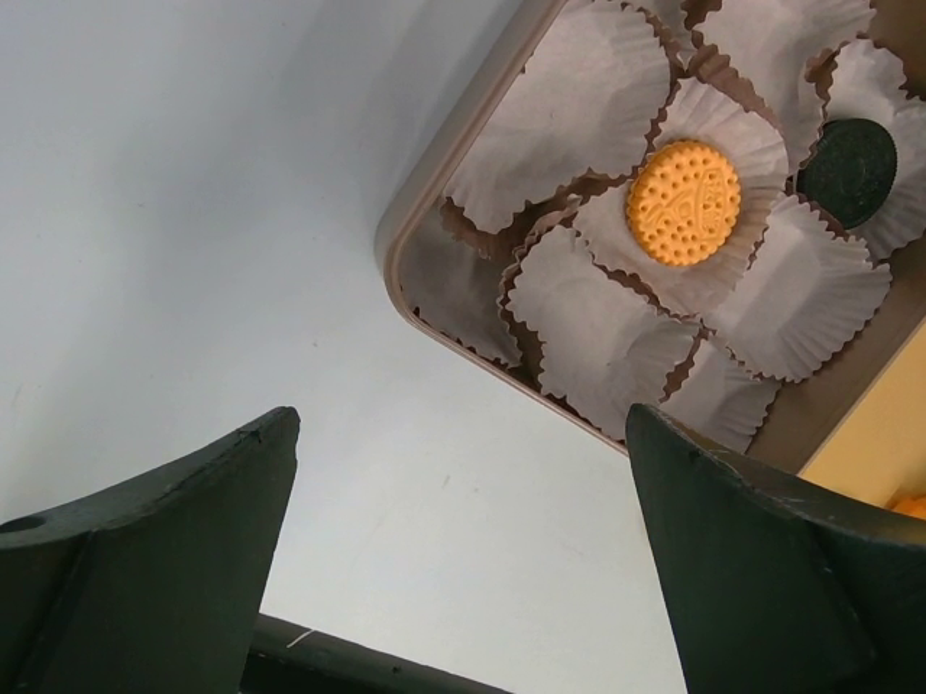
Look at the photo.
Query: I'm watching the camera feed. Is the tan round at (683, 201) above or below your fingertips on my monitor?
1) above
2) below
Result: 1) above
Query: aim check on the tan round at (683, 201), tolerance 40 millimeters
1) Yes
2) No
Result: 2) No
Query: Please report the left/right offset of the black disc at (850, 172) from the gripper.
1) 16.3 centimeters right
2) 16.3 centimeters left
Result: 1) 16.3 centimeters right
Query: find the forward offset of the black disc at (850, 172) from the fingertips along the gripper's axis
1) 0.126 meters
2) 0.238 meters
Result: 1) 0.126 meters
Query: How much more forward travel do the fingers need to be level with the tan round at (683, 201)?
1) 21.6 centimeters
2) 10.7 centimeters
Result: 2) 10.7 centimeters
